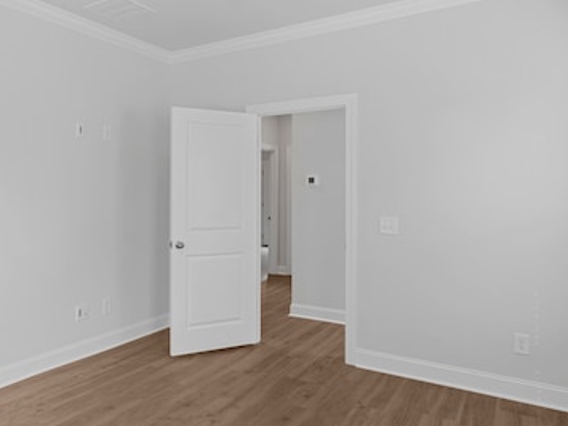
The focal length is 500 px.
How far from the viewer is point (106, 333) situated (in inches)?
166

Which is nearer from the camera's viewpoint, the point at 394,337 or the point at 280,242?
the point at 394,337

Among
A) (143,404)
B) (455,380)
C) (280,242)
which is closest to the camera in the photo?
(143,404)

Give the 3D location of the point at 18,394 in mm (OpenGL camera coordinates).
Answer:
(-1809, -1242, -3186)

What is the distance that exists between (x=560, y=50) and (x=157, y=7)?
2766mm

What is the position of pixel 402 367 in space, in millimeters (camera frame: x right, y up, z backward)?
(857, -1157, -4012)

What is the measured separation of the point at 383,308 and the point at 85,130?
9.19 feet

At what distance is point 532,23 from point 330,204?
2.66 meters

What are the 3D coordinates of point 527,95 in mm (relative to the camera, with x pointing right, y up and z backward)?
(1573, 788, -3575)

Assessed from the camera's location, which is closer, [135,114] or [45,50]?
[45,50]

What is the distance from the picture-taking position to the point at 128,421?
2.93 metres

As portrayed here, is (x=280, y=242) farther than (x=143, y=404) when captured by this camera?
Yes

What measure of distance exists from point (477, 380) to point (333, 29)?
2.83m

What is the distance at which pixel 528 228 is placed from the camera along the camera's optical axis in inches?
142

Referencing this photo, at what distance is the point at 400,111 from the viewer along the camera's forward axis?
13.0ft

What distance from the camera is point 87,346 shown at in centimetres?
401

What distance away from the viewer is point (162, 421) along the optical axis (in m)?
2.98

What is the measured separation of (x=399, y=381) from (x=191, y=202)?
2.11 m

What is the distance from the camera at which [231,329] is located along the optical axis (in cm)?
448

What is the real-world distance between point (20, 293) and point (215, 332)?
5.56ft

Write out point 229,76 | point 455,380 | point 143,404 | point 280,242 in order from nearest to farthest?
point 143,404 < point 455,380 < point 229,76 < point 280,242

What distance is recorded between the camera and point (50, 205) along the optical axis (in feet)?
11.9

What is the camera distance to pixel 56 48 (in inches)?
143
